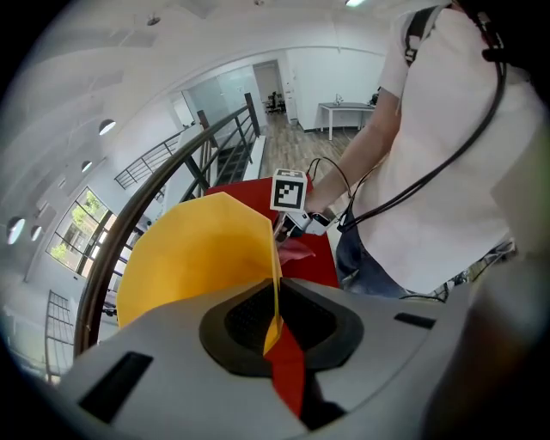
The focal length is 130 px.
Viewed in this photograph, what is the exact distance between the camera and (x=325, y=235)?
1.390ft

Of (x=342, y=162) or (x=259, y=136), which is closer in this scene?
(x=342, y=162)

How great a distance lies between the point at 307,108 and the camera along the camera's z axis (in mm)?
2754

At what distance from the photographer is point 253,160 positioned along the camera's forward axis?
2434 mm

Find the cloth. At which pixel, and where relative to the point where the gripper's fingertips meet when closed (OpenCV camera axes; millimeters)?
[299, 250], offset (53, 34, 208)

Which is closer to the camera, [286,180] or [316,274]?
[286,180]

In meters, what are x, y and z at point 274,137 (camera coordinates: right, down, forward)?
(-0.020, -2.238, 3.345)

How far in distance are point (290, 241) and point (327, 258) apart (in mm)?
146

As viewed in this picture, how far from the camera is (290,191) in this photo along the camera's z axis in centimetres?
23.5

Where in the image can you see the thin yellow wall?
[206,249]

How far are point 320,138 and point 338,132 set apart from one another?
70.4 centimetres

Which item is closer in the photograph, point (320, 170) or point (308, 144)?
point (320, 170)

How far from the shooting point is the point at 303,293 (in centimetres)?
7.3

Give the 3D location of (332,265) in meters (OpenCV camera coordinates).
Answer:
(0.169, 0.149, 0.354)

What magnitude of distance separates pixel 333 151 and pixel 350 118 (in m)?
1.60

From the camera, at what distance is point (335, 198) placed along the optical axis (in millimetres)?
261

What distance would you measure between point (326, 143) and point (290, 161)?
44.53 inches

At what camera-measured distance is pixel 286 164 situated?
7.608 ft

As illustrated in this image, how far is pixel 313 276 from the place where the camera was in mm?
348
